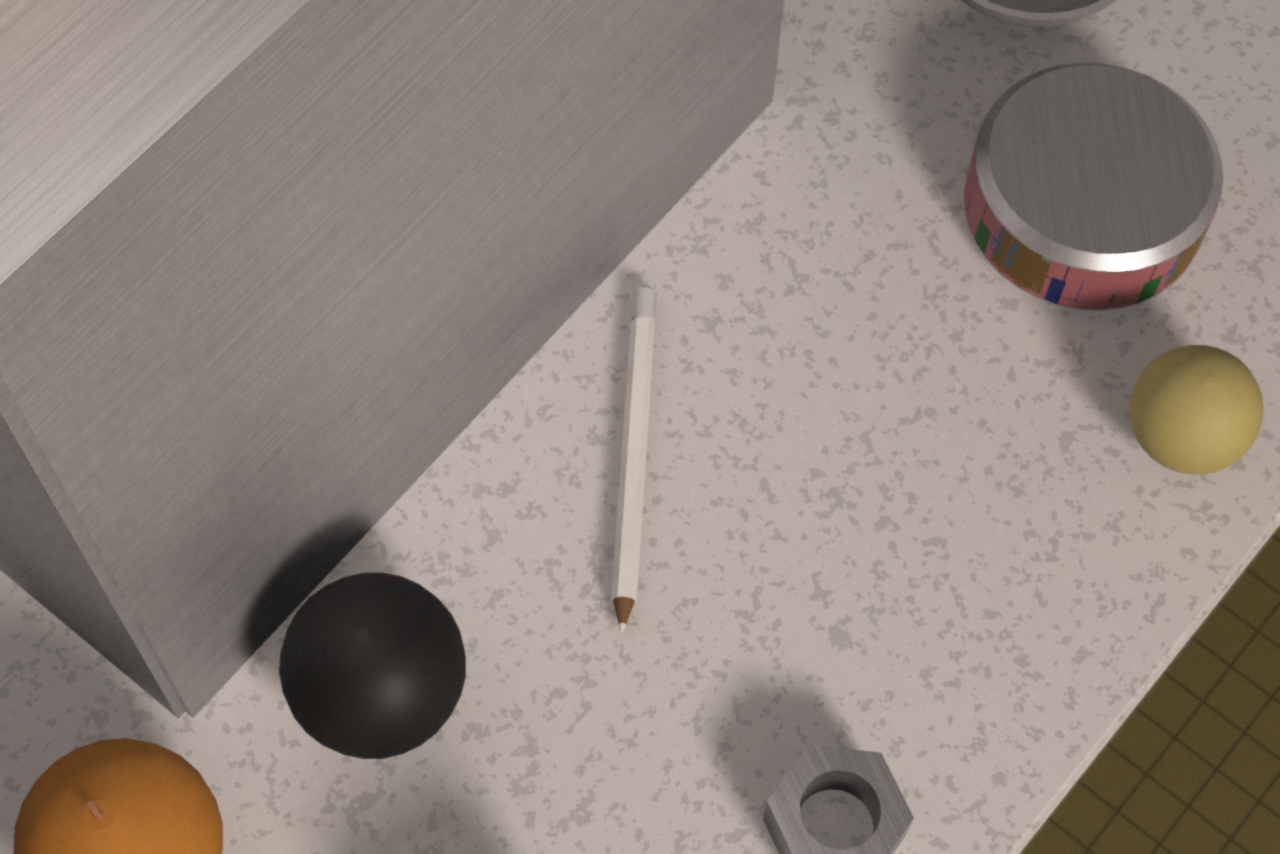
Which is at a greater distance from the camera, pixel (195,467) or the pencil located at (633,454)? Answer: pencil located at (633,454)
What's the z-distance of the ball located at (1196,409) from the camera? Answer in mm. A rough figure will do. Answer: 679
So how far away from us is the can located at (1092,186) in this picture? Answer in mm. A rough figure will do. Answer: 722
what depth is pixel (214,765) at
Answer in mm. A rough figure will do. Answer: 666
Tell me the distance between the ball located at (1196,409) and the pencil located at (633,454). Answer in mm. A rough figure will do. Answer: 182
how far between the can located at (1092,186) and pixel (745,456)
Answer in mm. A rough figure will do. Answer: 150
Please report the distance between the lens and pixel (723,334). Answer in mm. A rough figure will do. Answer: 735
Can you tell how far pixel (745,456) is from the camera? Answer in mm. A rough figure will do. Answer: 715
